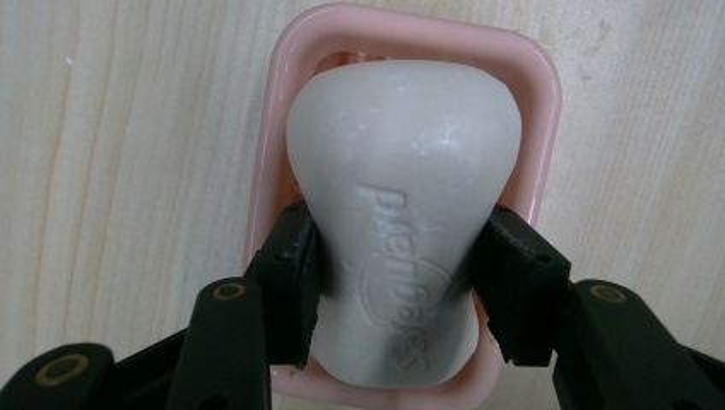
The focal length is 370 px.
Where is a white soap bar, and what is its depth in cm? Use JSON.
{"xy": [404, 127], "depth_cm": 7.1}
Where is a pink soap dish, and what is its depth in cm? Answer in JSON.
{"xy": [341, 35], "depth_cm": 11.0}
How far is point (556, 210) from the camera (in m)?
0.141
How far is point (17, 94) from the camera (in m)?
0.141
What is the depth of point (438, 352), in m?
0.087
